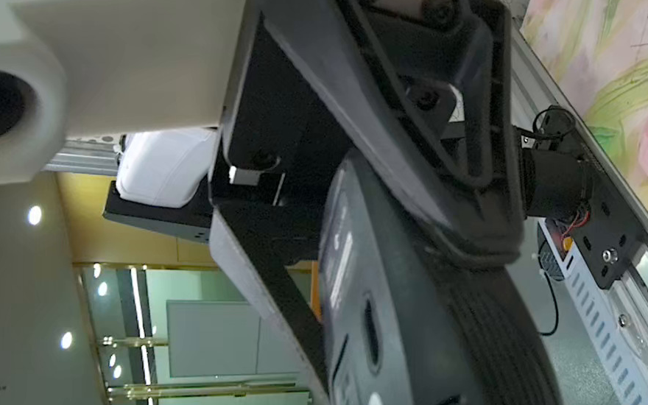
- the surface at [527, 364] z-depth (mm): 77
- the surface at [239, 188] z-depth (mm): 185
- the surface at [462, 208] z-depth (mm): 91
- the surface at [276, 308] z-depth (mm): 151
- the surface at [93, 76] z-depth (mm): 142
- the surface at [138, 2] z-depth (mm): 133
